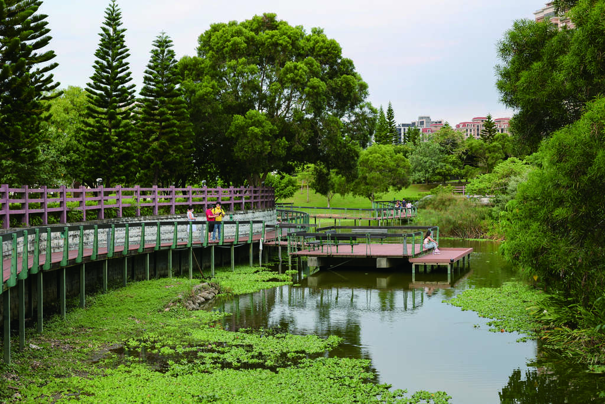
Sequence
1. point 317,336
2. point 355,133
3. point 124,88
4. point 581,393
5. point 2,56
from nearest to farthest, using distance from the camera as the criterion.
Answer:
point 581,393, point 317,336, point 2,56, point 124,88, point 355,133

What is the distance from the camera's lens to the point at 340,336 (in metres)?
15.6

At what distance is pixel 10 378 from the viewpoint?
1139cm

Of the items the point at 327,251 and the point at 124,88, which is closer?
the point at 327,251

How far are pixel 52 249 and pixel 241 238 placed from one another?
12.4 meters

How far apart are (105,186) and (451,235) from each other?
2435 centimetres

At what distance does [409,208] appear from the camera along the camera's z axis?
196ft

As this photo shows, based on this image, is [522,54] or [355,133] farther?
[355,133]

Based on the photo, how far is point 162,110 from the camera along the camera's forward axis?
37.1 metres

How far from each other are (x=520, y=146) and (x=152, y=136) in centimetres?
2734

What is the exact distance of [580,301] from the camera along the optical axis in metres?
13.6

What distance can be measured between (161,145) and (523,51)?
2590 centimetres

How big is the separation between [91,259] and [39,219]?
529 cm

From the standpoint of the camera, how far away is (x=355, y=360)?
43.6 feet

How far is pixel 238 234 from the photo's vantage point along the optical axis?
2845 cm

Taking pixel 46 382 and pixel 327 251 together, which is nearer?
pixel 46 382

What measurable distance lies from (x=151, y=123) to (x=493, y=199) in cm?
2458

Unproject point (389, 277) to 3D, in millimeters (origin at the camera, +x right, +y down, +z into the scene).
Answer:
(3557, 3108, 25141)

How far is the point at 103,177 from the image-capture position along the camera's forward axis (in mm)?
38688

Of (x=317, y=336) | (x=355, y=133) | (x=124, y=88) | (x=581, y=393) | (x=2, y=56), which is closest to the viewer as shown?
(x=581, y=393)

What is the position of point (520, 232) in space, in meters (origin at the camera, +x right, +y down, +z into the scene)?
(5.62, 0.79, 15.78)

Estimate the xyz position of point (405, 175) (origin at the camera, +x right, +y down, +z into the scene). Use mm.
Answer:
(12076, -3132, 72062)

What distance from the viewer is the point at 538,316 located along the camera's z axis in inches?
642
